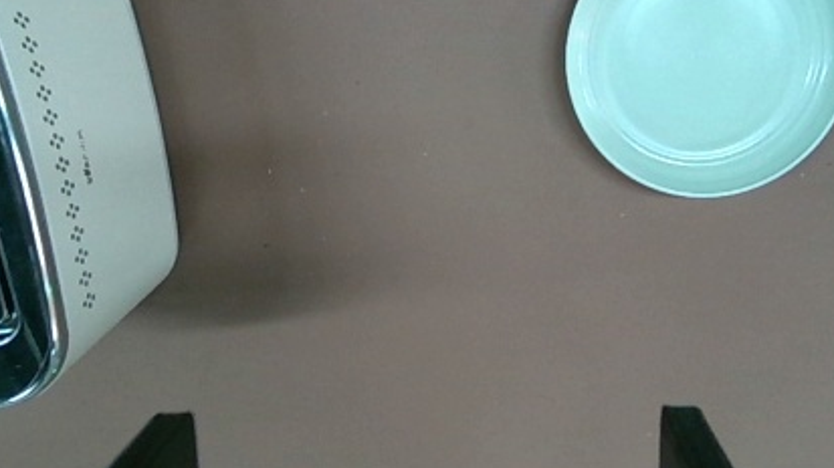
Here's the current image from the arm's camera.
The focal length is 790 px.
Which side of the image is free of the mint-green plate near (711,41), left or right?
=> Left.
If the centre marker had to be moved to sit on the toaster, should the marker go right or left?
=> Left.
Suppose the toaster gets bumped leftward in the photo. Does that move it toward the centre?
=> No.
